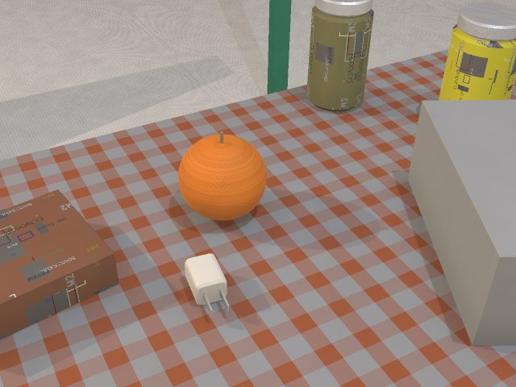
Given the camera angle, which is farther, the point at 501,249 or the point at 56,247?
the point at 56,247

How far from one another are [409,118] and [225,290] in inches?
13.36

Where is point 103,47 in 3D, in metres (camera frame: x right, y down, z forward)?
(-0.581, -0.551, 2.485)

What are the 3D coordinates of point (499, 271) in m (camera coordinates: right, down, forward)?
(0.156, 0.050, 0.427)

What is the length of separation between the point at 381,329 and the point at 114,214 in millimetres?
254

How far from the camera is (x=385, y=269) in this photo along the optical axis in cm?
53.4

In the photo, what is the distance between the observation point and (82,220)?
20.72 inches

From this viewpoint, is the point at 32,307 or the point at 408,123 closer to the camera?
the point at 32,307

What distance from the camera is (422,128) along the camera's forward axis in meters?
0.584

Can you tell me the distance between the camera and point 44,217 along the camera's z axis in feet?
1.736

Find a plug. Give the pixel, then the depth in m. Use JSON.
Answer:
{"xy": [206, 280], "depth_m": 0.489}

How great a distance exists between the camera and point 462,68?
647 mm

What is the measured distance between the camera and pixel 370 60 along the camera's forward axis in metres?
2.420

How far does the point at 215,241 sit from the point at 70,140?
150.6 cm

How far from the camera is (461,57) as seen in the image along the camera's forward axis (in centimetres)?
64.3

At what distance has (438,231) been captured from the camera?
1.784 feet

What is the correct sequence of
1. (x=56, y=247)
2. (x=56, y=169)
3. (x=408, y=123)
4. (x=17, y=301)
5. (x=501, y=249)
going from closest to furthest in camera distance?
(x=501, y=249)
(x=17, y=301)
(x=56, y=247)
(x=56, y=169)
(x=408, y=123)

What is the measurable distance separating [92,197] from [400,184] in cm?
28.9
